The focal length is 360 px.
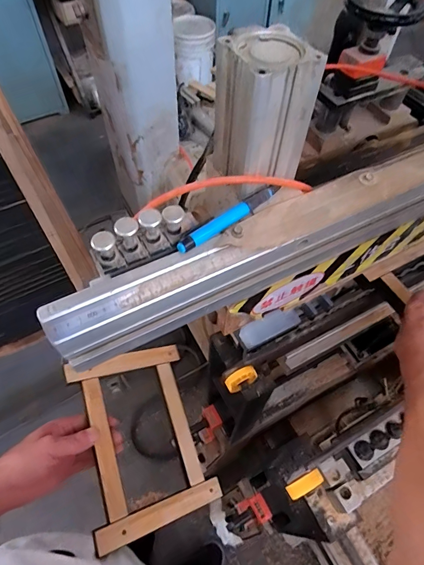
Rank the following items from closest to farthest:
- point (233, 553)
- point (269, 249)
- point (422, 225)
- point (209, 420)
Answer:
point (269, 249) < point (422, 225) < point (209, 420) < point (233, 553)

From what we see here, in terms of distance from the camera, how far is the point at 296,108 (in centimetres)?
29.6

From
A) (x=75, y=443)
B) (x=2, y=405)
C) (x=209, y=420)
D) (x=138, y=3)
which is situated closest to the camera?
(x=75, y=443)

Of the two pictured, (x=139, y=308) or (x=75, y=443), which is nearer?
(x=139, y=308)

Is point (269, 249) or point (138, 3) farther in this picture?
point (138, 3)

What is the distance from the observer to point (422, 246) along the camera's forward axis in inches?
24.56

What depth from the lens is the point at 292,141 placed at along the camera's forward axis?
325mm

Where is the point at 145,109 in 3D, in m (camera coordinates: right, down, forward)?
(-0.151, -0.392, 0.819)

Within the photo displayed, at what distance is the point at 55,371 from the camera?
1.639 meters

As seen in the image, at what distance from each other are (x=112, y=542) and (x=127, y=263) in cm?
35.8

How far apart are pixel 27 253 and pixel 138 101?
41.2 cm

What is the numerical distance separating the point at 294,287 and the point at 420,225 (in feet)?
0.717

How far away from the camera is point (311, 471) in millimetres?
461

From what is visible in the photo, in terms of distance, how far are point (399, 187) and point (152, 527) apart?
507mm

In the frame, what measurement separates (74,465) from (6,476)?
0.097 metres

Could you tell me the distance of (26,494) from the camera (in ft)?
1.436

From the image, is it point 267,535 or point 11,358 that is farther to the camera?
point 11,358

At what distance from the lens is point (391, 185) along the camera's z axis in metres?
0.379

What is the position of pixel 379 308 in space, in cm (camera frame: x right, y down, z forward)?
(35.3, 5.5, 76.0)

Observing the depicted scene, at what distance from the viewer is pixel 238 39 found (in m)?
0.283

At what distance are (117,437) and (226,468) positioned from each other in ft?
3.537

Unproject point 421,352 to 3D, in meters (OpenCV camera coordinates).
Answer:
(0.252, 0.084, 0.433)

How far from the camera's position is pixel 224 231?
0.334 m
